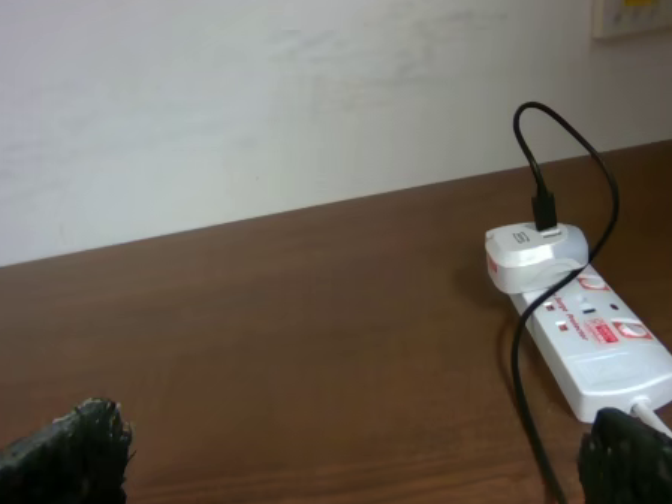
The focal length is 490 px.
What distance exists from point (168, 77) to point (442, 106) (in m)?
0.318

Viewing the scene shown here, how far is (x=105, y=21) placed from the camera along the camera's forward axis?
0.528 meters

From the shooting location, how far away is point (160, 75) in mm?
555

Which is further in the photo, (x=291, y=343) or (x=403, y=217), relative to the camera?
(x=403, y=217)

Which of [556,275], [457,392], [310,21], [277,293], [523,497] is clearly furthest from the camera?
[310,21]

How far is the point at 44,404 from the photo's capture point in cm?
39.4

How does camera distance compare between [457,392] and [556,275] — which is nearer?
[457,392]

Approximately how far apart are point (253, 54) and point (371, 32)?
0.441 feet

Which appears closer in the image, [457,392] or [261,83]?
[457,392]

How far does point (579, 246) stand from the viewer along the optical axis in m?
0.341

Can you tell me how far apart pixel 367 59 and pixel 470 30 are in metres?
0.120

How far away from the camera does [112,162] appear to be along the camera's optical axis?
0.601 metres

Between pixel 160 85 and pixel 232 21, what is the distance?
0.363 feet

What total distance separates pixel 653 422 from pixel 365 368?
18.1cm

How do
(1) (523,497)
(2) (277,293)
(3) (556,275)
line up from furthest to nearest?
1. (2) (277,293)
2. (3) (556,275)
3. (1) (523,497)

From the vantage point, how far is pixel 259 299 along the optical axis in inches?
18.39

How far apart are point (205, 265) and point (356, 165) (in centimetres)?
21.9

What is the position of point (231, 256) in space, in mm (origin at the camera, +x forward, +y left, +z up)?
(555, 117, -5)

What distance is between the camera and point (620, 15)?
1.694 ft

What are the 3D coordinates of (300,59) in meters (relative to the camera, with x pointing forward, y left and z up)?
(0.549, 0.040, 0.218)

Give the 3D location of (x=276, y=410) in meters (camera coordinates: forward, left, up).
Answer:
(0.337, 0.041, -0.109)

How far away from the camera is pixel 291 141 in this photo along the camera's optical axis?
1.945 feet

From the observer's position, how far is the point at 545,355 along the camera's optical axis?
1.037 ft
